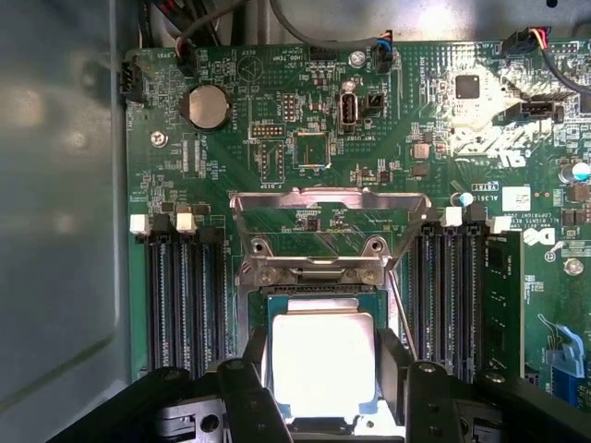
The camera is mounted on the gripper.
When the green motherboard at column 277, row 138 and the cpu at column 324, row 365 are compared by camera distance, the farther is the green motherboard.
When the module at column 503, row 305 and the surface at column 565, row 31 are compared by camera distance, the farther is the surface at column 565, row 31.
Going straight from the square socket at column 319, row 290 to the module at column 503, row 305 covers 7.7cm.
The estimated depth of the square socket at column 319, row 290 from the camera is 16.1cm.
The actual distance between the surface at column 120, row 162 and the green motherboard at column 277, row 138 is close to 7.5cm.
